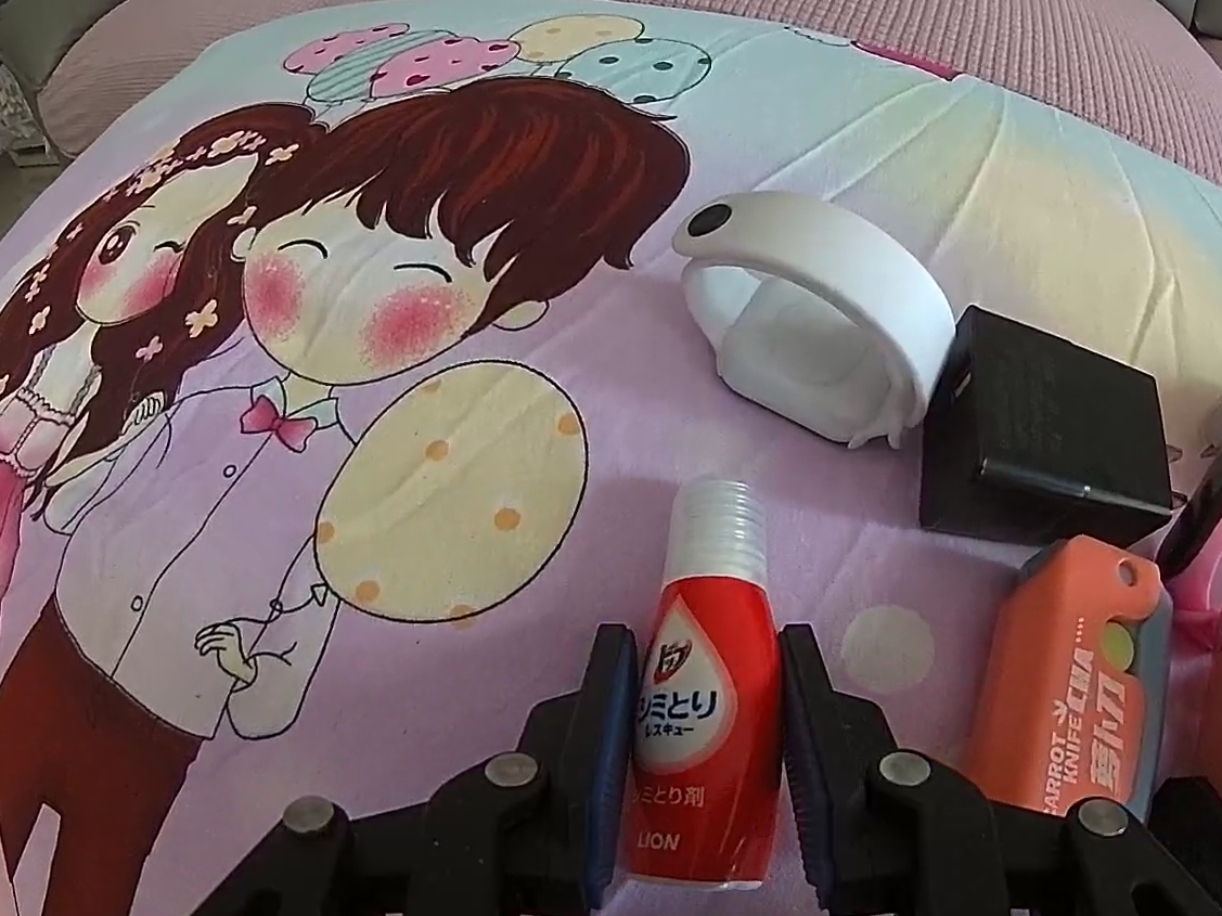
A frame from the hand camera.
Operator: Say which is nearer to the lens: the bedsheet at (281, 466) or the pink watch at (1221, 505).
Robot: The pink watch is closer.
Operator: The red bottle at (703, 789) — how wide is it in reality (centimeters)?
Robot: Approximately 2.2 cm.
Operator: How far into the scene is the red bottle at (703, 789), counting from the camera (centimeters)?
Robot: About 9.3 cm from the camera.
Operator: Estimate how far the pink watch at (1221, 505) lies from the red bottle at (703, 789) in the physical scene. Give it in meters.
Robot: Roughly 0.120 m in a straight line.
